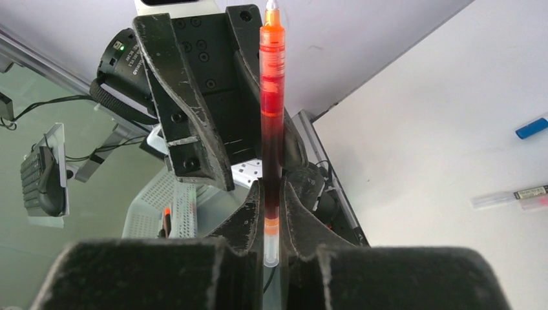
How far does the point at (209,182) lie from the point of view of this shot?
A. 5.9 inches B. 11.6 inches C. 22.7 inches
A.

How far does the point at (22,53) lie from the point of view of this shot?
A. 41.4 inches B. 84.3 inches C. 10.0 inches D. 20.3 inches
D.

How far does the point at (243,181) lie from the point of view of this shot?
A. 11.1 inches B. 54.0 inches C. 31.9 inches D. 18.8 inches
D.

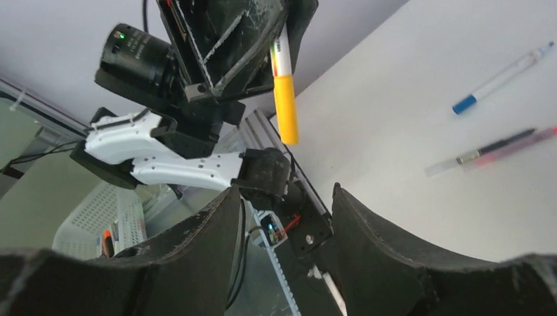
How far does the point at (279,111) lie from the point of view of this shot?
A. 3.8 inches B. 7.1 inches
B.

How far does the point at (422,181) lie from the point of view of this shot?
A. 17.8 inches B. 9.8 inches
A.

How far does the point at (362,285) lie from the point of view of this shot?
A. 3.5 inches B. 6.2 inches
A.

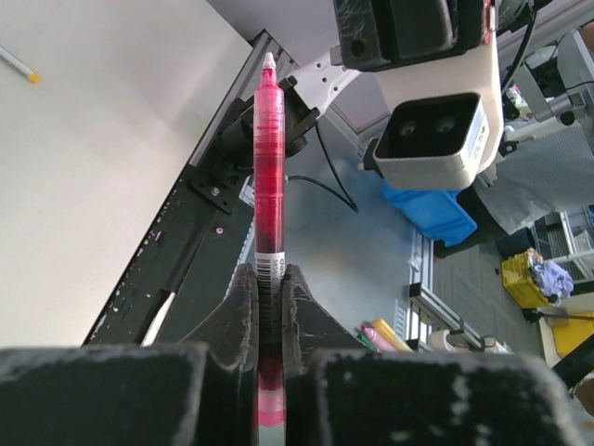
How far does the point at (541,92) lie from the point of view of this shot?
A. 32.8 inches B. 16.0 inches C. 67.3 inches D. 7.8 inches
A.

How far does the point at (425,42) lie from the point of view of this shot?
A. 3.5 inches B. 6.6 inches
B.

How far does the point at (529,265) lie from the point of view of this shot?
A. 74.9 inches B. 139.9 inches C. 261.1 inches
B.

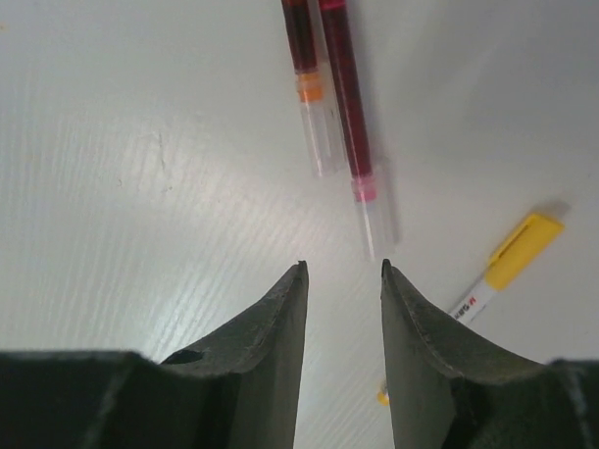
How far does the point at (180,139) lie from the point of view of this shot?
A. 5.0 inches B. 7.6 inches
B.

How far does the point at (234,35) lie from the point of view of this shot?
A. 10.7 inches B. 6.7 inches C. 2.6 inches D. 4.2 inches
B.

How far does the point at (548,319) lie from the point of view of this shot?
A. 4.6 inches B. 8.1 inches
B.

